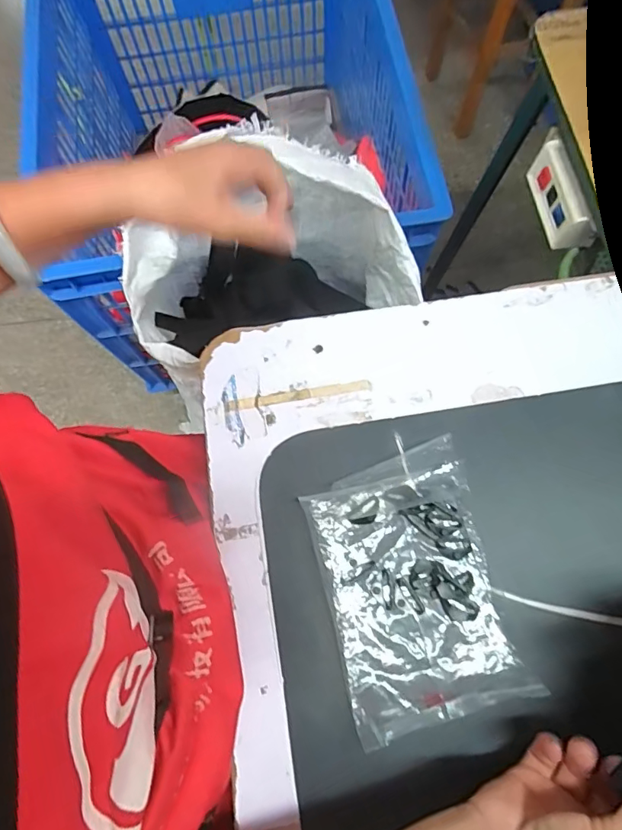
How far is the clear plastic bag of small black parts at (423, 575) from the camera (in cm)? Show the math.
Opposite edges: (396, 436), (483, 709)
Actual size ~ 22.6 cm
Apparent size = sqrt((483 - 396)**2 + (709 - 436)**2) = 287 px
Focal length ~ 480 px
Distance = focal length * actual size / apparent size = 480 * 22.6 / 287 = 37.8 cm
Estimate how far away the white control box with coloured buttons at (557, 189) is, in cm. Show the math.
Opposite edges: (550, 131), (591, 246)
Actual size ~ 13.7 cm
Apparent size = sqrt((591 - 550)**2 + (246 - 131)**2) = 122 px
Distance = focal length * actual size / apparent size = 480 * 13.7 / 122 = 53.9 cm
